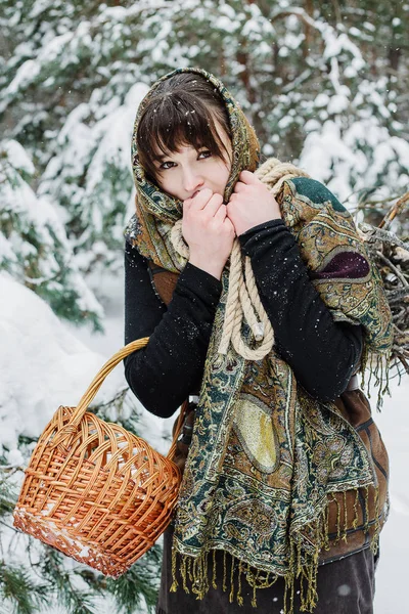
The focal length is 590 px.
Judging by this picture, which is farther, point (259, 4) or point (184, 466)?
point (259, 4)

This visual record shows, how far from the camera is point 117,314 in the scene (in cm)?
593

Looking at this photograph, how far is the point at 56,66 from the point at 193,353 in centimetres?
392

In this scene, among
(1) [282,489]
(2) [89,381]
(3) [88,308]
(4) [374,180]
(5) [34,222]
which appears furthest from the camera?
(4) [374,180]

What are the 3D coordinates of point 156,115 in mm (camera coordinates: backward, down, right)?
(-1228, -399, -99)

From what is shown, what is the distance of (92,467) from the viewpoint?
1167 millimetres

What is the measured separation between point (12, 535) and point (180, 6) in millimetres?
3700

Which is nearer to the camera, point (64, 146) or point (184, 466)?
point (184, 466)

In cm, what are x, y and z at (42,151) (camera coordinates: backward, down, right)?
(-548, -144, -150)

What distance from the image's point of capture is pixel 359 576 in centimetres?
126

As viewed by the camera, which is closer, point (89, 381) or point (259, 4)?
point (89, 381)

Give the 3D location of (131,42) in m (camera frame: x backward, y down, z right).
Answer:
(-4.42, -1.98, -0.55)

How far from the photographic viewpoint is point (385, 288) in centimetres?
145

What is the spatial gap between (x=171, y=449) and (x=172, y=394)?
0.56 ft

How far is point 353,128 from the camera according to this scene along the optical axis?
13.8 ft

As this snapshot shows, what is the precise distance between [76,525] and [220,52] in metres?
4.22

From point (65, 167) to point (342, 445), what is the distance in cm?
392

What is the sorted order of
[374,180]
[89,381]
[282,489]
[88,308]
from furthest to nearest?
[374,180] > [88,308] > [89,381] > [282,489]

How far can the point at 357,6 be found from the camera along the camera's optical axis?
511 centimetres

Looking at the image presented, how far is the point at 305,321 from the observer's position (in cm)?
111

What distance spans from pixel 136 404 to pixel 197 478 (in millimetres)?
1192

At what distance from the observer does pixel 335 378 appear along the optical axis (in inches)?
44.9

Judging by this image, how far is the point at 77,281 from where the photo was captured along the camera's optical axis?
3.26 meters
